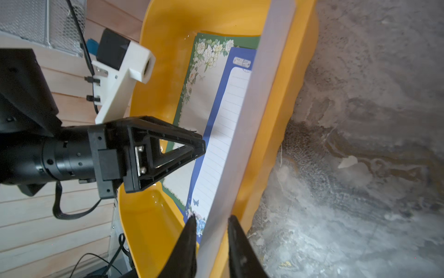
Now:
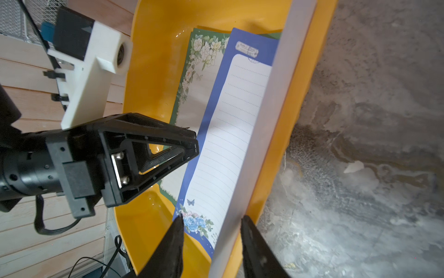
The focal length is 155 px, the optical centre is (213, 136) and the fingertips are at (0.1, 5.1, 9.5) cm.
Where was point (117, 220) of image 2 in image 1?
[121, 218]
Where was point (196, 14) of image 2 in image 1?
[199, 20]
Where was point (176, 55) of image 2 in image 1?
[181, 58]
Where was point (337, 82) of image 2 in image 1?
[330, 79]
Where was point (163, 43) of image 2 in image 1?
[170, 48]
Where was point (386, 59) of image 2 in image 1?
[377, 55]
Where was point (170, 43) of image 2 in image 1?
[176, 47]
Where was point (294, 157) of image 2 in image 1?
[290, 154]
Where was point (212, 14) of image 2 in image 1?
[214, 19]
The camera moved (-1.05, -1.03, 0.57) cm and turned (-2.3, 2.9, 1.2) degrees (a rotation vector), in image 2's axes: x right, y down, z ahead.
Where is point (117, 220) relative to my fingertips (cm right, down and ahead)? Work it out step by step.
Match in image 1: (121, 218)
Lens distortion: small
Without the rotation = (121, 218) rotated by (2.3, -2.9, -1.2) degrees = (114, 215)
Disparity in y = 215 − 220 = -5 px, too small to triangulate
Depth by eye ≈ 27.1 cm
Right of the camera ≈ -16.6 cm
Down from the camera ≈ 13.6 cm
Offset = (right, down, depth) − fingertips = (-16.6, 13.6, 27.1) − (0.1, 5.1, 9.5) = (-16.7, 8.5, 17.6) cm
Between the fingers? no
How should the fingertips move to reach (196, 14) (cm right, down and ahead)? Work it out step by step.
Match in image 1: (199, 20)
Lens distortion: small
Without the rotation = (199, 20) rotated by (2.3, -2.9, -1.2) degrees = (188, 10)
Disparity in x = 188 − 196 = -8 px, too small to triangulate
Depth by eye ≈ 20.7 cm
Right of the camera ≈ -2.2 cm
Down from the camera ≈ -15.1 cm
Offset = (right, down, depth) − fingertips = (-2.2, -15.1, 20.7) − (0.1, 5.1, 9.5) = (-2.3, -20.2, 11.2) cm
Between the fingers? no
